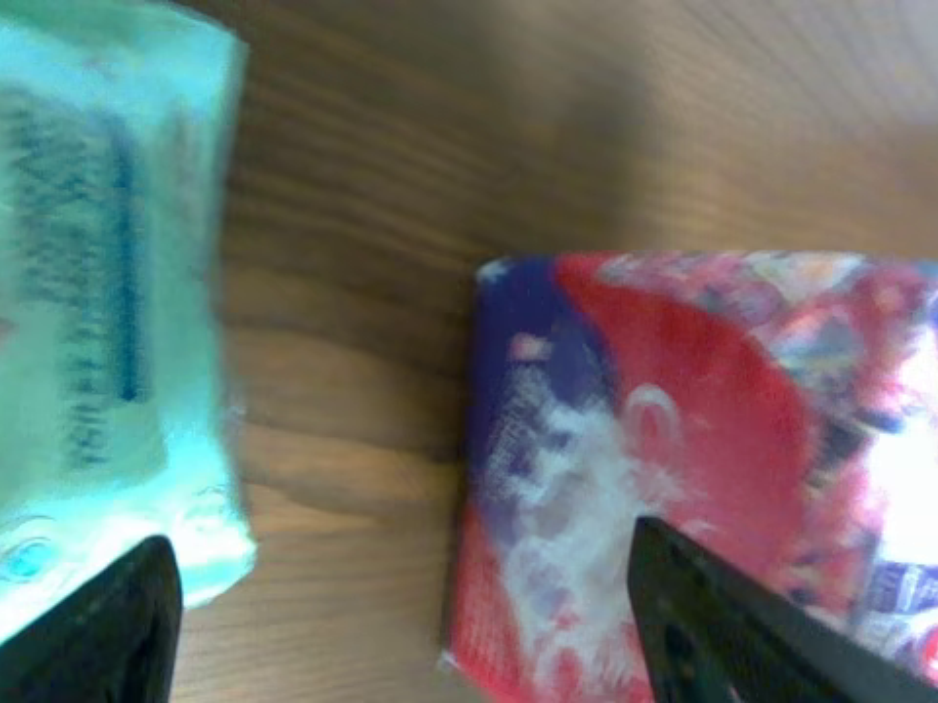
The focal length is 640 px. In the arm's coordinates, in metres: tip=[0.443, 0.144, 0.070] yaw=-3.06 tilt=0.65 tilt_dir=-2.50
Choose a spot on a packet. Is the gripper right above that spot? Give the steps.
Packet: pixel (0, 129)
Spot straight below the gripper: (226, 460)
Error right in the image ≈ -0.046 m
Error up in the image ≈ 0.067 m
Image right, in the arm's axes = (cos(yaw), sin(yaw)) = (cos(-3.06), sin(-3.06)) = (-0.997, -0.082)
Image up, in the arm's axes = (-sin(yaw), cos(yaw)) = (0.082, -0.997)
Move = error right · image right + error up · image up = -0.046 · (-0.997, -0.082) + 0.067 · (0.082, -0.997) = (0.051, -0.063) m
Target = tip + move = (0.443, 0.144) + (0.051, -0.063) = (0.494, 0.081) m
Distance to move = √(0.051² + (-0.063)²) = 0.081 m
Lined up (within 0.02 m)? 0.081 ≥ 0.02, so no
